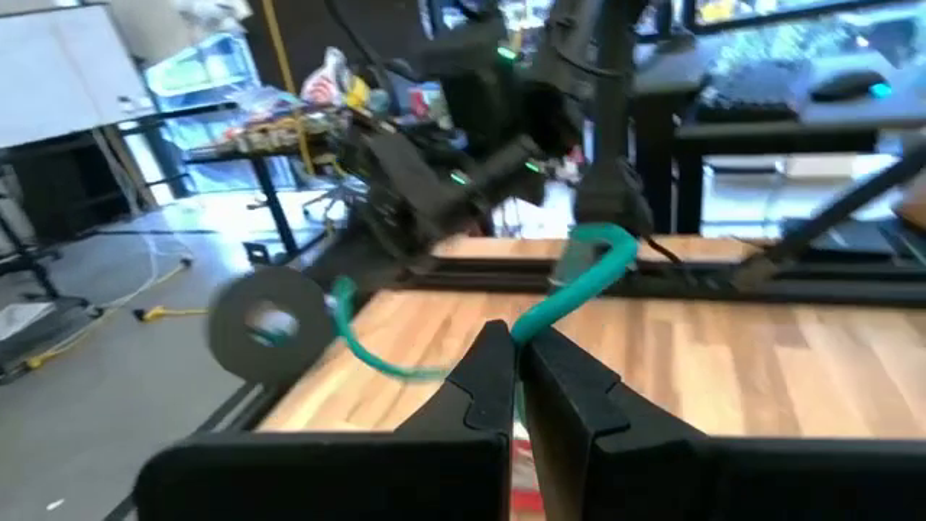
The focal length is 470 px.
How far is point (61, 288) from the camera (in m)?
3.30
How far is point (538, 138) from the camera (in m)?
0.36
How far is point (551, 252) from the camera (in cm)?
75.1
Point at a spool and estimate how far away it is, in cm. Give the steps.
Location: (271, 326)
Endpoints: (209, 326), (333, 326)
Size in pixels = 333 - 209 = 124 px
Physical size: about 6.7 cm
Depth = focal length * physical size / size in pixels = 470 * 6.7 / 124 = 25.4 cm
